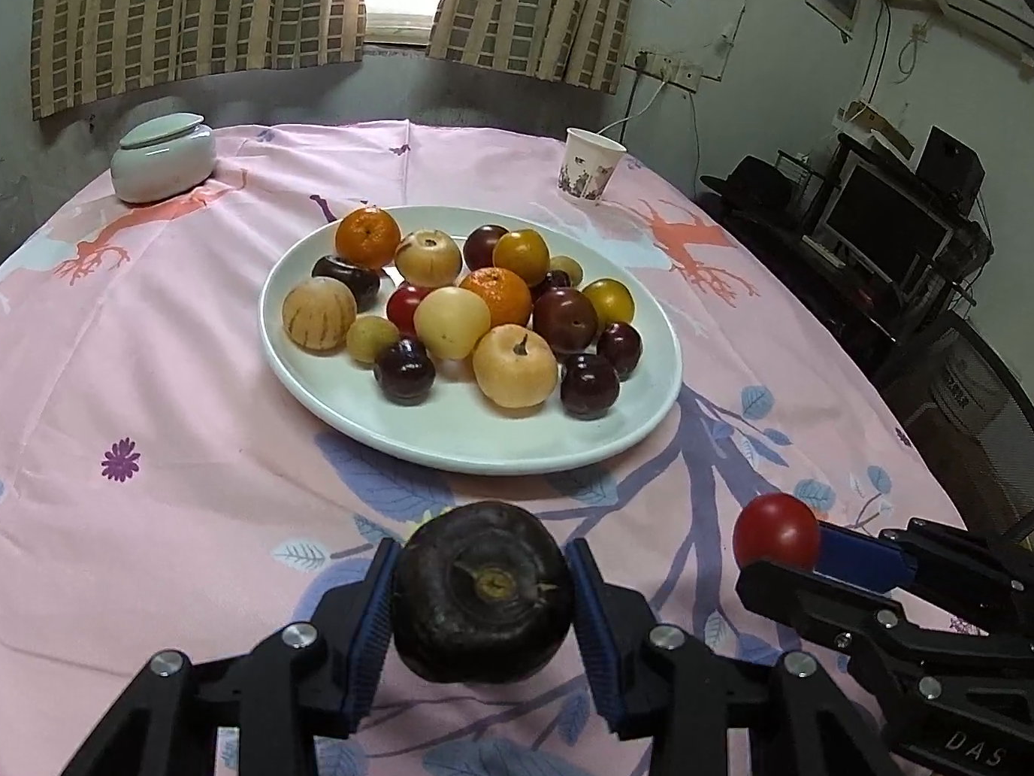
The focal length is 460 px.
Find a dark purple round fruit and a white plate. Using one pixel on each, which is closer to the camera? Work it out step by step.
Dark purple round fruit: pixel (482, 600), depth ≈ 9.9 cm
White plate: pixel (482, 434), depth ≈ 23.1 cm
Depths: 9.9 < 23.1
Closer: dark purple round fruit
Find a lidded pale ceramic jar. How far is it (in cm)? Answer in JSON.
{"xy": [162, 153], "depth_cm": 34.7}
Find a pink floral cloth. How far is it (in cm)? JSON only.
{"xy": [143, 419], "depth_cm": 20.2}
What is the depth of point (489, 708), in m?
0.15
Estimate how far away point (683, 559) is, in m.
0.21
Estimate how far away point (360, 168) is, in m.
0.47
